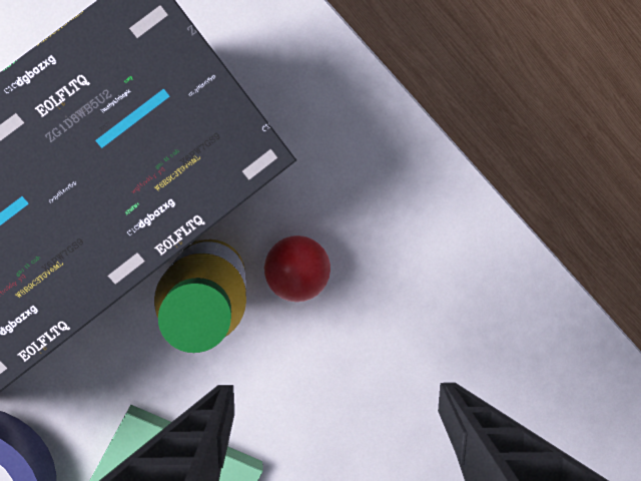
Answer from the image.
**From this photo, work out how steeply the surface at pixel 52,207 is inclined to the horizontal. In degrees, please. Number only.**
0

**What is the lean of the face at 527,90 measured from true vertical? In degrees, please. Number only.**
90

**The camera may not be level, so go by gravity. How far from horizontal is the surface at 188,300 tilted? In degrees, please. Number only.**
0

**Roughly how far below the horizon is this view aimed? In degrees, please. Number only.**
79

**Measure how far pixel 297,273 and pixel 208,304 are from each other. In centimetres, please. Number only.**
7.8

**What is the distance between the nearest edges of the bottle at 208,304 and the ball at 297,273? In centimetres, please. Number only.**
1.1

